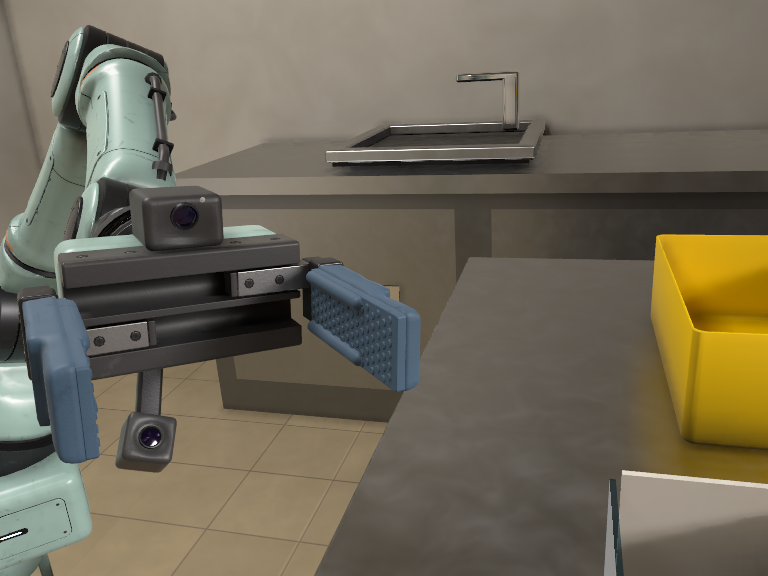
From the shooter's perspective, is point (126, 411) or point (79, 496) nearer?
point (79, 496)

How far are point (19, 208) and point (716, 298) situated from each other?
338.1 cm

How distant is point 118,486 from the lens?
7.496ft

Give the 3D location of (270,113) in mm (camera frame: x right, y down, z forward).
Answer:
(-522, -803, 3134)

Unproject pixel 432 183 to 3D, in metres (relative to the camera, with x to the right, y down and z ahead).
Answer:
(0.154, -0.332, 2.167)

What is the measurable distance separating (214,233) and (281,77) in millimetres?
2955

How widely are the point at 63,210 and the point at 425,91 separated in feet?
7.92

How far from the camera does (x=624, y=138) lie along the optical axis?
2.64 meters

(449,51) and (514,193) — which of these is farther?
(449,51)

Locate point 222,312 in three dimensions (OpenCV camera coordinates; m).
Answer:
(-0.071, 0.011, 0.301)

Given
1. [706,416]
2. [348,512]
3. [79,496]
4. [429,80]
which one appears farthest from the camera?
[429,80]

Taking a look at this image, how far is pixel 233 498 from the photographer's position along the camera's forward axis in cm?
218.4

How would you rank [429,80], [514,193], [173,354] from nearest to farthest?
1. [173,354]
2. [514,193]
3. [429,80]

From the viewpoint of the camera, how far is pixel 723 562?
466 mm

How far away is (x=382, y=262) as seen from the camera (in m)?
2.35

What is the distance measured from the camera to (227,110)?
318.4 cm

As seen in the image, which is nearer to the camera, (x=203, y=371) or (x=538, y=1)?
(x=538, y=1)

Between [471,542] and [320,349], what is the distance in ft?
6.43

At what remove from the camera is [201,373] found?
306.4 centimetres

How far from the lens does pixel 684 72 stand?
2641 mm

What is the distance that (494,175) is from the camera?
2.11 metres

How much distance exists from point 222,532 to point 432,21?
2.10m

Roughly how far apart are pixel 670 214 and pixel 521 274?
101.4 centimetres
